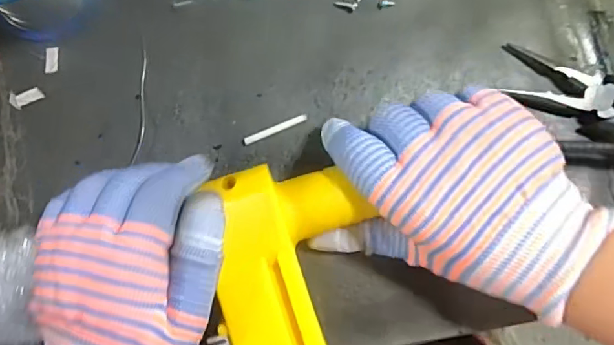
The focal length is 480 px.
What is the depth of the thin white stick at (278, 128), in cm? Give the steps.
Edge pixels: (242, 143), (307, 116)
Actual span: about 4.3 cm
Span in the image = sqrt((307 - 242)^2 + (143 - 116)^2) = 70 px
Depth = focal length * actual span / span in the image = 480 * 4.3 / 70 = 29.5 cm
